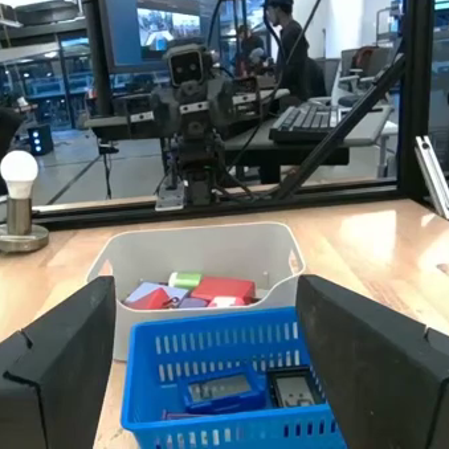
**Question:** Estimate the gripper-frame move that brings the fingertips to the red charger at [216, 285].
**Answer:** right by 0.043 metres / down by 0.169 metres / forward by 0.305 metres

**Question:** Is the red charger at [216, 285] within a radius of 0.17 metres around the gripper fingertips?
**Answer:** no

